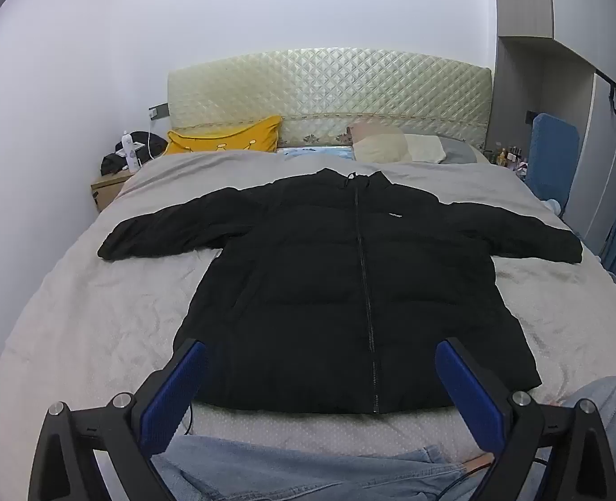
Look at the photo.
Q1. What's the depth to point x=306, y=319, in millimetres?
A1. ~399 millimeters

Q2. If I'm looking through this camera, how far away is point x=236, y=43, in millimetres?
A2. ~1119 millimeters

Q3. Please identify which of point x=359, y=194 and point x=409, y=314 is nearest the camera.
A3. point x=409, y=314

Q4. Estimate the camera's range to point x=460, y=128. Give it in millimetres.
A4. ~1217 millimeters

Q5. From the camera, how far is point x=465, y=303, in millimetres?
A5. ~404 millimeters

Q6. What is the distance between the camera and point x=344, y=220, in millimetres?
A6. ~625 millimeters

